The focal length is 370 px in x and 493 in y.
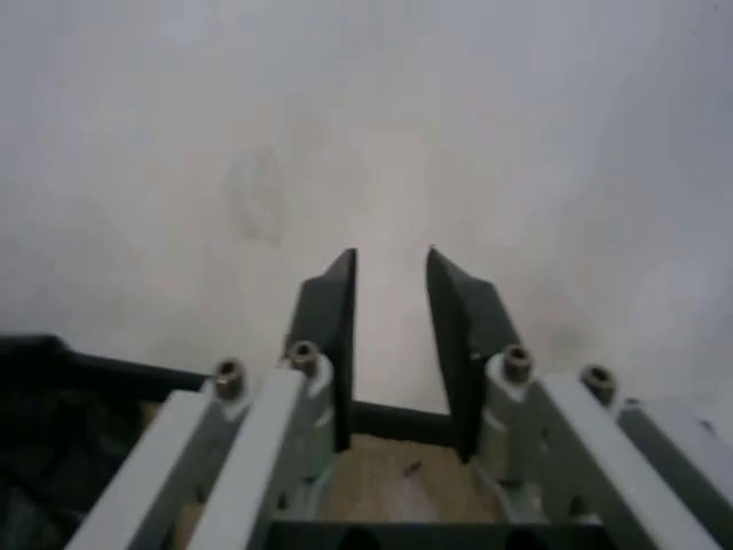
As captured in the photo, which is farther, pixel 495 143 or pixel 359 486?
pixel 359 486

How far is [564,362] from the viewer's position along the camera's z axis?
20.19 inches

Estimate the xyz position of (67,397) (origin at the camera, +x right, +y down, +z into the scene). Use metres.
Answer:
(-0.373, 0.110, 0.459)

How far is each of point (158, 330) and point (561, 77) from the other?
1.600 ft

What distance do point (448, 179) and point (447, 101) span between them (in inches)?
2.35

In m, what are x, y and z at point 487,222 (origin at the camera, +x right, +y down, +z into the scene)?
(0.133, -0.046, 0.401)

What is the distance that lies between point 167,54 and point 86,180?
138 mm

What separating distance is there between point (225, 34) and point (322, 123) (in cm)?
9.6

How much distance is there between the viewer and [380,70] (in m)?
0.323

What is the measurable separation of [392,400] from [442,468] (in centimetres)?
11.8

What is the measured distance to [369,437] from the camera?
56.2cm

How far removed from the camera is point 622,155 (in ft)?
1.210

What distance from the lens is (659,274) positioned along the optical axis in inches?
17.49

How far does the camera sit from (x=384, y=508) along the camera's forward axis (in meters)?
0.508

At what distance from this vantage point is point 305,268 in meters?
0.420

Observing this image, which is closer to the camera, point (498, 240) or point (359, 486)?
point (498, 240)

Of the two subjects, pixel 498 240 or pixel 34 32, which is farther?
pixel 498 240

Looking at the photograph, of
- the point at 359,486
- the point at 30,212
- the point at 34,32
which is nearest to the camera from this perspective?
the point at 34,32

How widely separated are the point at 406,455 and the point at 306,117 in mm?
400

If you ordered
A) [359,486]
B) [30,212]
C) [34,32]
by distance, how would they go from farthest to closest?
1. [359,486]
2. [30,212]
3. [34,32]

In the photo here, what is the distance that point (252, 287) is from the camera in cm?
43.1

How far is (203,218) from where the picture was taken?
0.386 meters

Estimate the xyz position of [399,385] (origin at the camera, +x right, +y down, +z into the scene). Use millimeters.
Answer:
(49, 112, 523)
